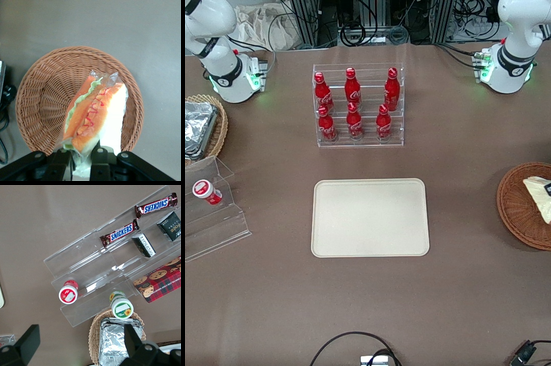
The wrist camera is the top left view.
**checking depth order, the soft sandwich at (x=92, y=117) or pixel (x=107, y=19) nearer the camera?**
Looks like the soft sandwich at (x=92, y=117).

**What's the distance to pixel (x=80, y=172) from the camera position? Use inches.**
Estimated at 4.9 in.

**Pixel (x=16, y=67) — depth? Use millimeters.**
Looks like 396 mm.

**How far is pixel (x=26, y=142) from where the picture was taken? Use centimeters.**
That's 35.3 cm.

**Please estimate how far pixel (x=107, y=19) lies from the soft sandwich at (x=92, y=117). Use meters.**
Roughly 0.295 m.

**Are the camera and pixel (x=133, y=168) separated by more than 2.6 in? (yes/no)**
yes

